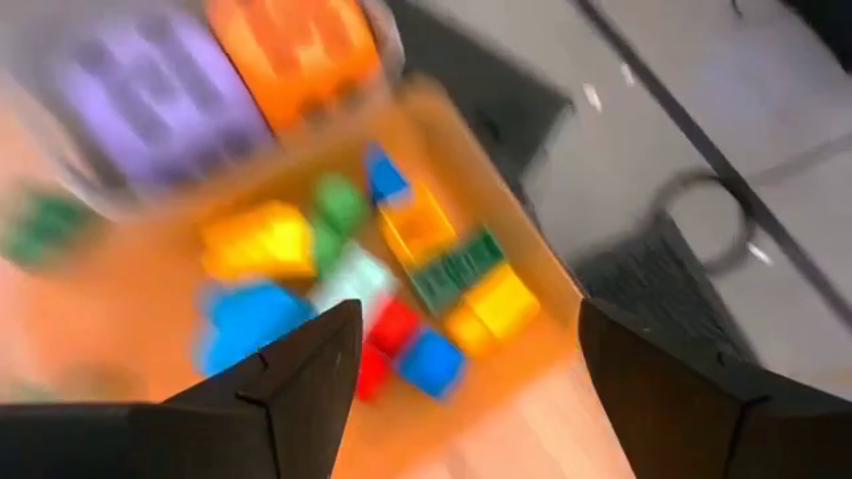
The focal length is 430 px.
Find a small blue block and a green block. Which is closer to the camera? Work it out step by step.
Small blue block: at (430, 366), depth ≈ 23.5 cm
Green block: at (338, 198), depth ≈ 26.5 cm
Depths: 23.5 < 26.5
Answer: small blue block
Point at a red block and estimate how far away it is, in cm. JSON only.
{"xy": [392, 334], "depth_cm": 25.4}
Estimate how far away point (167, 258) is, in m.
0.278
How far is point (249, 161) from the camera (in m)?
0.258
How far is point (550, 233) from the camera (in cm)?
120.7
